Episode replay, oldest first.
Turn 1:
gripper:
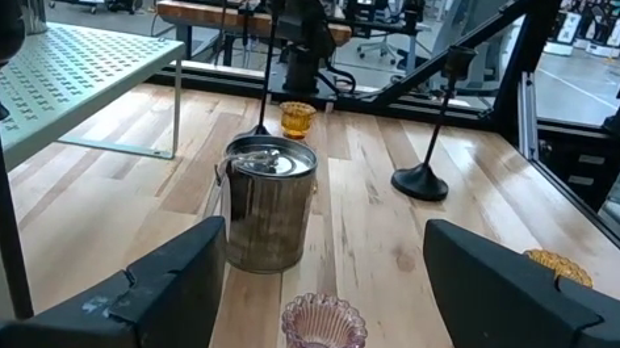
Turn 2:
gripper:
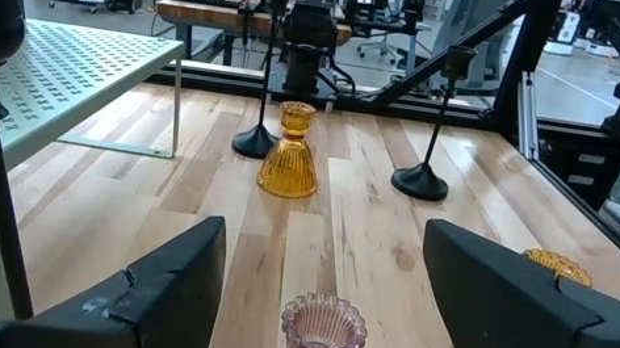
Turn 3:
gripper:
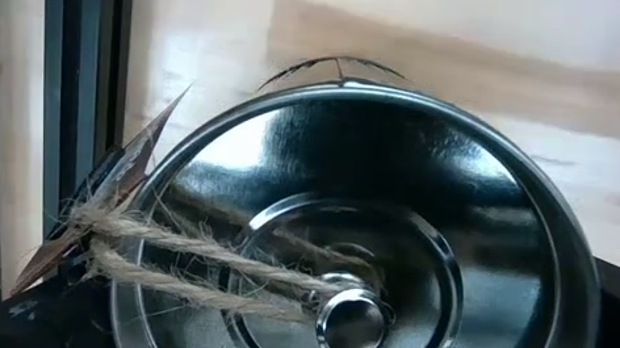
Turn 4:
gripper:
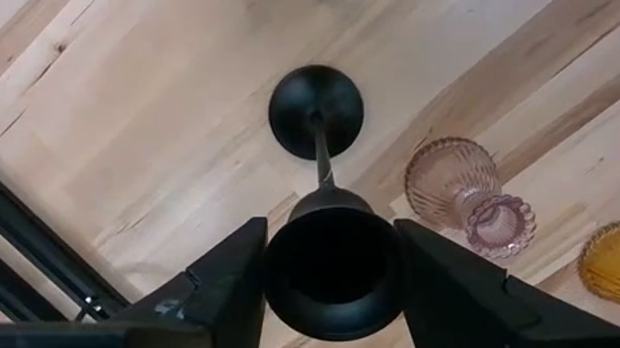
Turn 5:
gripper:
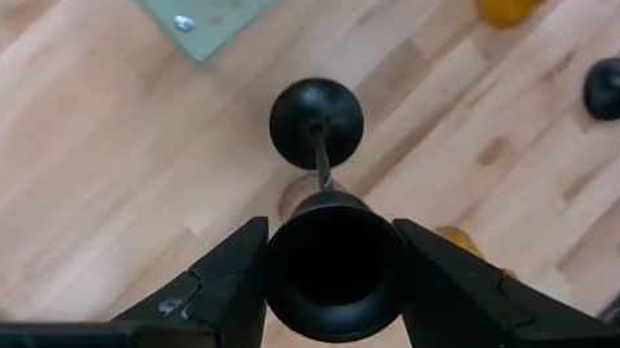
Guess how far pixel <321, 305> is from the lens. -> 0.095 m
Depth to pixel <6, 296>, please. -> 0.372 m
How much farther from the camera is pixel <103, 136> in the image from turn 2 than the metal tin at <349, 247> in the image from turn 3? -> 0.464 m
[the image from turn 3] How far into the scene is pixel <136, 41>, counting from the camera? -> 0.173 m
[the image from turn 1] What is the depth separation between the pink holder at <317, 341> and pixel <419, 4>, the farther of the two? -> 1.898 m
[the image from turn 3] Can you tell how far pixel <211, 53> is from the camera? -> 0.172 m
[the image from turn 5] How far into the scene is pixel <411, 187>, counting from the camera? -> 0.448 m
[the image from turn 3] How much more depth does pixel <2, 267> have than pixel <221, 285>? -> 0.124 m
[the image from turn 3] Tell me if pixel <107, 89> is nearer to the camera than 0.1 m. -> no
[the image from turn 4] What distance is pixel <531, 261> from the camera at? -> 0.356 m
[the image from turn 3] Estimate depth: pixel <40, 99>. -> 0.180 m
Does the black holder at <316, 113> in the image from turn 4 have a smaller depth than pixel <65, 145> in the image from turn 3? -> no
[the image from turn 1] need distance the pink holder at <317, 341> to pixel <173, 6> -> 1.428 m
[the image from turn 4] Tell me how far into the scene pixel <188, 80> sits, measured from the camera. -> 0.323 m
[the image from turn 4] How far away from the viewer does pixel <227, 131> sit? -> 0.334 m
